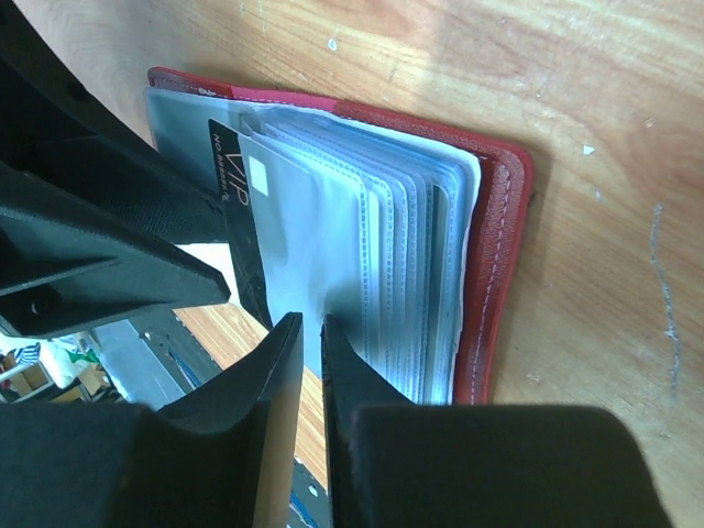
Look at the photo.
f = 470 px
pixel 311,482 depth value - 30 cm.
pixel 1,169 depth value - 13 cm.
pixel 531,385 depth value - 13 cm.
